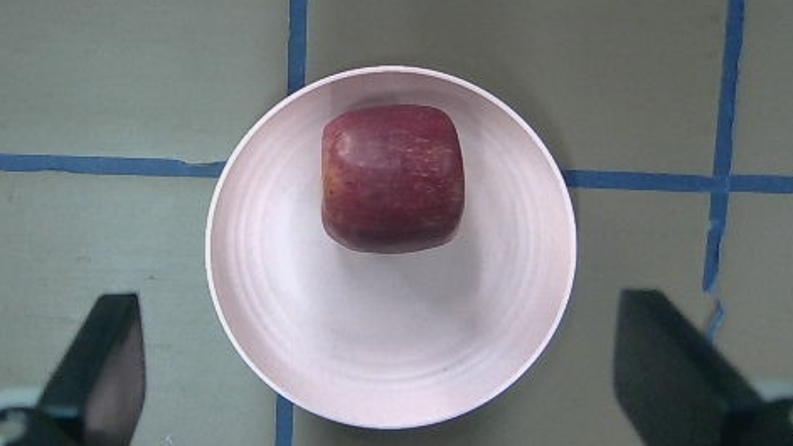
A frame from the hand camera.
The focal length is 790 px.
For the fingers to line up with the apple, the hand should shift 1.7cm to the right.
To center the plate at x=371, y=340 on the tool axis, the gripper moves 1.1cm to the right and 14.2cm down.
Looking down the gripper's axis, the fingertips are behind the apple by 20.4cm.
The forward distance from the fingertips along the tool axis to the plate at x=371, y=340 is 26.5cm.
